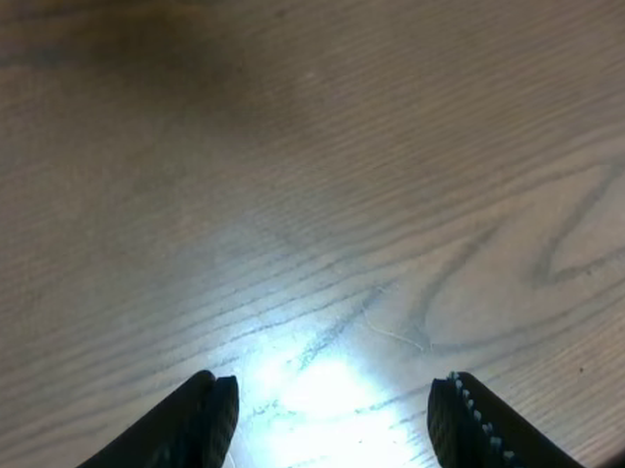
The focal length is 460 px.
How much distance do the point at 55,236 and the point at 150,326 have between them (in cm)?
6.6

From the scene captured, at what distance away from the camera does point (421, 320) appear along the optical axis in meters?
0.278

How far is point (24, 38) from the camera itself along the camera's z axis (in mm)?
226

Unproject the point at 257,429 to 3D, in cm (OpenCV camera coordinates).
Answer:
(-3.1, 11.4, 26.4)

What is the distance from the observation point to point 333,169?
26.0 cm

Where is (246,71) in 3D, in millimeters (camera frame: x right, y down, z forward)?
(-35, -87, 247)

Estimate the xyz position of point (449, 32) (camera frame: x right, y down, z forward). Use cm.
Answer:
(8.1, -11.9, 26.6)

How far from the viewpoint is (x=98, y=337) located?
9.59 inches

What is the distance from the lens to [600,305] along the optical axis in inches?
11.88

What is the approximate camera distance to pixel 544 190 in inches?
11.27

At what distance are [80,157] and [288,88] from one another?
0.113m

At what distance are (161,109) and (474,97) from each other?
18.1 centimetres

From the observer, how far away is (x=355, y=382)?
273 mm

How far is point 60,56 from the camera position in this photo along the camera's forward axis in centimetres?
23.0

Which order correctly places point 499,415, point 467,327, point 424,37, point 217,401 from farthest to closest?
point 467,327, point 424,37, point 217,401, point 499,415

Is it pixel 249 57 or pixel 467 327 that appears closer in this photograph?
pixel 249 57

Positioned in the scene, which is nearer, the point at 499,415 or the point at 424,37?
the point at 499,415

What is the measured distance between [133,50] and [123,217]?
0.279 ft

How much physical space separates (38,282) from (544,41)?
1.060 feet

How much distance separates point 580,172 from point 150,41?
0.892 ft

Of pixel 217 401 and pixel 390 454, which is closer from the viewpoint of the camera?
pixel 217 401

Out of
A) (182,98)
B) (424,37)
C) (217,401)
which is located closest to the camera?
(217,401)

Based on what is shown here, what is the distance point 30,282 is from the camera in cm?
23.6
